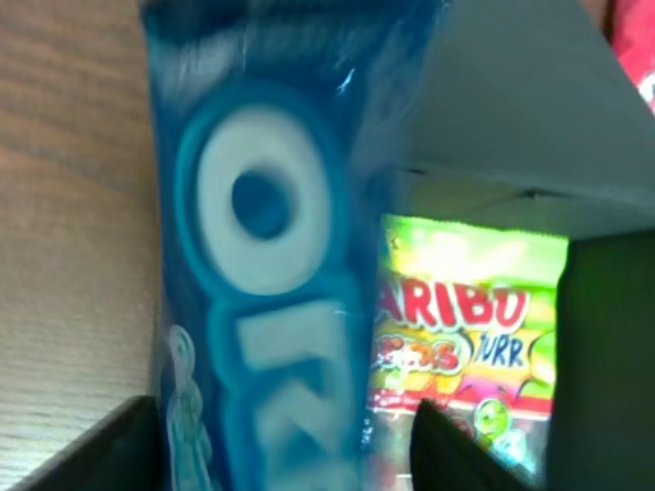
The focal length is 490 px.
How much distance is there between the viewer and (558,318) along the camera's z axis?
0.25 metres

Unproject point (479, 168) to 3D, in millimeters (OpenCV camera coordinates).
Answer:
(49, -25, 165)

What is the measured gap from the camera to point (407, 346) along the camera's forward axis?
21.2 centimetres

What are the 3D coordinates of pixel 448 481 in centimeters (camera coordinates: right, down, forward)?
(1.8, 3.5, 7.5)

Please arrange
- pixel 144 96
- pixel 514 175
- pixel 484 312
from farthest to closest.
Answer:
pixel 484 312 > pixel 144 96 > pixel 514 175

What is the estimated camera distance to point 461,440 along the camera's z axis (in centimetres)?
7.6

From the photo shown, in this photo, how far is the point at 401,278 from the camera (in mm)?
224

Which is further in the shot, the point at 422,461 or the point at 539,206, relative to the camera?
the point at 539,206

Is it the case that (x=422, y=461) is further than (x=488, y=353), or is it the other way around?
(x=488, y=353)

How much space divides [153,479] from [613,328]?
20.7 cm

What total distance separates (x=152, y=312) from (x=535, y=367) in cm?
17.6

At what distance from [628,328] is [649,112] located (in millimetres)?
92

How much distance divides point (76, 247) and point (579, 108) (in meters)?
0.21

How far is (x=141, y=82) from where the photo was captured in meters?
0.21

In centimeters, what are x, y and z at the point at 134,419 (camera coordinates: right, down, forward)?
(-3.2, 2.9, 7.9)

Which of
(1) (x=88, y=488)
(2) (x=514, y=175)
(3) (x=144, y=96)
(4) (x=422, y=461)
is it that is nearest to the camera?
(1) (x=88, y=488)

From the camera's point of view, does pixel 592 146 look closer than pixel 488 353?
Yes

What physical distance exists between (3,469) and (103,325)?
65mm

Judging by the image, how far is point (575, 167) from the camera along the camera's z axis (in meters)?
0.18

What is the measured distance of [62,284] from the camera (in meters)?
0.19

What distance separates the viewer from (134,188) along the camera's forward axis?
20.4 cm

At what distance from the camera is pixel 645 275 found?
216 millimetres

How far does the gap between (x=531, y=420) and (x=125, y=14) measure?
0.854 feet
